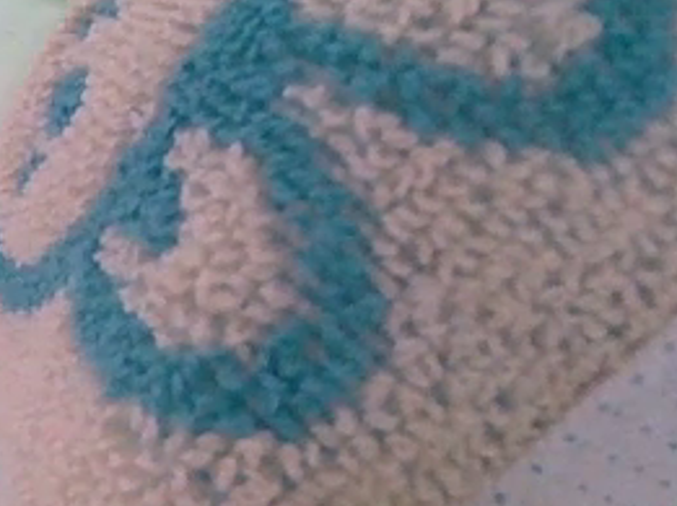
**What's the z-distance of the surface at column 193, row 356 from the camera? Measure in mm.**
62

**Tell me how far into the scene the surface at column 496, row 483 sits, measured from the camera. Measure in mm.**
64

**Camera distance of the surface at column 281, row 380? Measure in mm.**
61

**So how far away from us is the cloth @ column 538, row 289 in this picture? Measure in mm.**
64

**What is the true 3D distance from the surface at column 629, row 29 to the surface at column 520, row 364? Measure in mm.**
21

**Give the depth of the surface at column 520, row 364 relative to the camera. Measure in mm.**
63

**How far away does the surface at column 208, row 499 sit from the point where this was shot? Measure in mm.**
60

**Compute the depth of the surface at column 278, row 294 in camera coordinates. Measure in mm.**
63

